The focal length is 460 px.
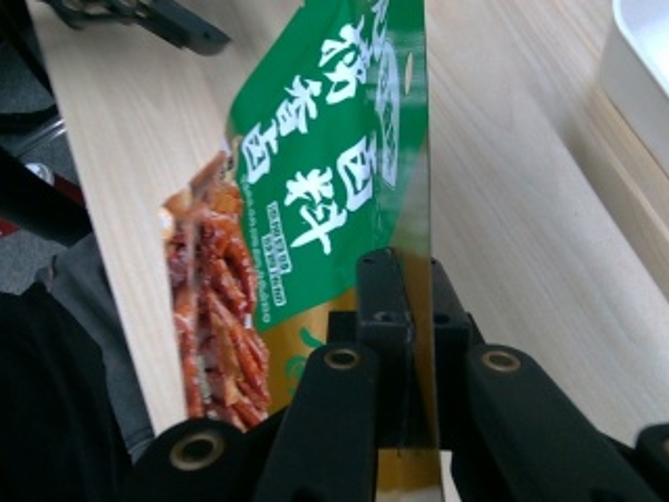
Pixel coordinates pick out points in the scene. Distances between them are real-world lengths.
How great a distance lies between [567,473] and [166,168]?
0.895 feet

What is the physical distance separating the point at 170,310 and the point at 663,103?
247 mm

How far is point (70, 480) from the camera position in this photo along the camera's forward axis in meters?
0.308

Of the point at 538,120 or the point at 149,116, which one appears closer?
the point at 538,120

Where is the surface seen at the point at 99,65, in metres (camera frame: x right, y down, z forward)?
(-0.161, -0.127, 0.314)

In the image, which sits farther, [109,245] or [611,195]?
[109,245]

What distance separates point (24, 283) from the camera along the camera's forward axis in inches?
43.70

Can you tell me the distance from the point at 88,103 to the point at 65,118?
0.019m

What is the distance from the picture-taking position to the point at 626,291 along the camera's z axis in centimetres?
19.2

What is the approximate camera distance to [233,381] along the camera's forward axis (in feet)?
0.729

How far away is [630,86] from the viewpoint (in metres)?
0.178

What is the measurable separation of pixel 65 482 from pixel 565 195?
352 mm

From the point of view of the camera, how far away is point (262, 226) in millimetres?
224

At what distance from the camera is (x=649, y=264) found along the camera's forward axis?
7.53 inches

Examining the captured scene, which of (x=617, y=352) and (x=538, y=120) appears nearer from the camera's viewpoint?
(x=617, y=352)

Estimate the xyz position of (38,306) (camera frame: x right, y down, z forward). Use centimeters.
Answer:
(-23.5, 4.4, 36.6)

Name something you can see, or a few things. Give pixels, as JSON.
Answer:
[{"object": "packet", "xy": [312, 199]}]

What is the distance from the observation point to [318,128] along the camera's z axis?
7.54 inches
